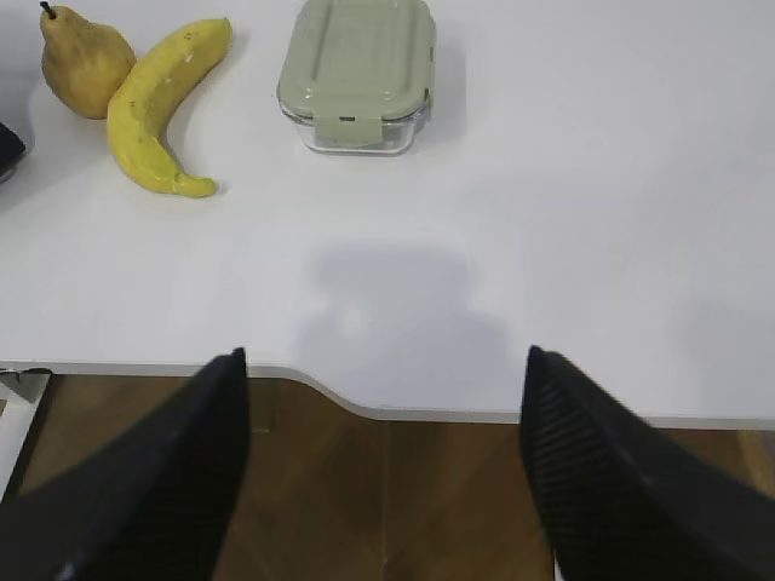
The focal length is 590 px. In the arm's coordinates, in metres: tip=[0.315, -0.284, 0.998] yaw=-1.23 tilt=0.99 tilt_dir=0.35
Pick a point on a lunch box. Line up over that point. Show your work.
Lunch box: pixel (357, 72)
Where the gripper would land: (381, 543)
Error right in the image ≈ -0.013 m
Error up in the image ≈ 0.288 m
Image right, in the arm's axes = (cos(yaw), sin(yaw)) = (cos(-1.23), sin(-1.23)) = (0.334, -0.942)
Image up, in the arm's axes = (-sin(yaw), cos(yaw)) = (0.942, 0.334)
Move = error right × image right + error up × image up = -0.013 × (0.334, -0.942) + 0.288 × (0.942, 0.334) = (0.267, 0.108) m
New position = tip + move = (0.315, -0.284) + (0.267, 0.108) = (0.582, -0.176) m
Length of the move = √(0.267² + 0.108²) = 0.288 m
Already lined up (within 0.02 m)? 0.288 ≥ 0.02, so no
